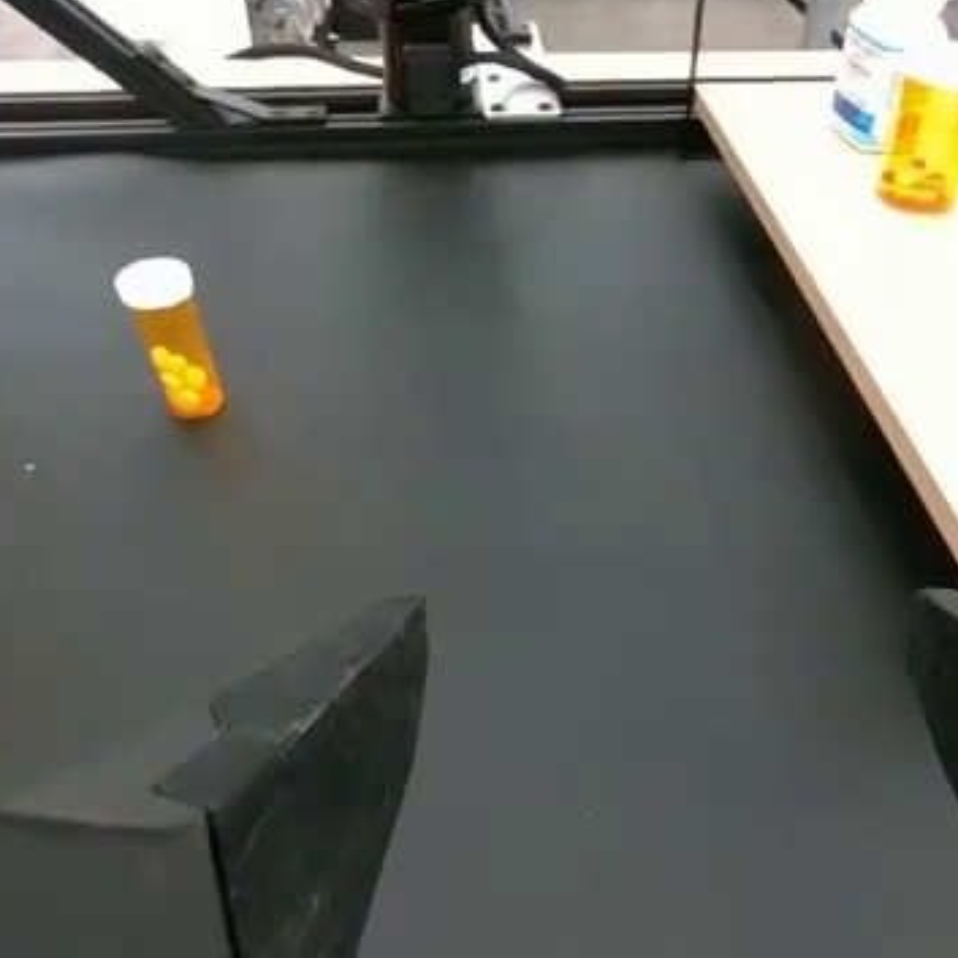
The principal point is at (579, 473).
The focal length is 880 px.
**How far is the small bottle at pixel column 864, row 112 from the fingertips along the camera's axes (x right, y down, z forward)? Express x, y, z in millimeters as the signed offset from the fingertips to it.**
137, -206, 345

